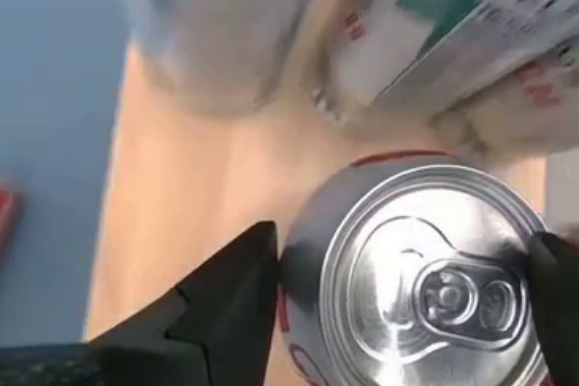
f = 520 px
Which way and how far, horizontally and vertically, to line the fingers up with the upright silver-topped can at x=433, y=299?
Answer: 0.004 metres right, then 0.002 metres down
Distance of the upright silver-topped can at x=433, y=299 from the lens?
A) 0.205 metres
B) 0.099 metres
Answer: B) 0.099 metres
